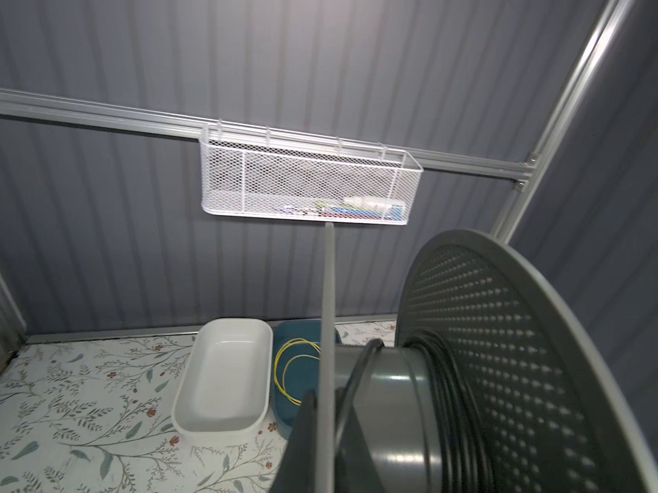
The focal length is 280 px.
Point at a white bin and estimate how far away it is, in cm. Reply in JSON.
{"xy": [223, 375], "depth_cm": 60.6}
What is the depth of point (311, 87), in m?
0.516
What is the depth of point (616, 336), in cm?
55.6
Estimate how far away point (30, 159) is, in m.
0.475
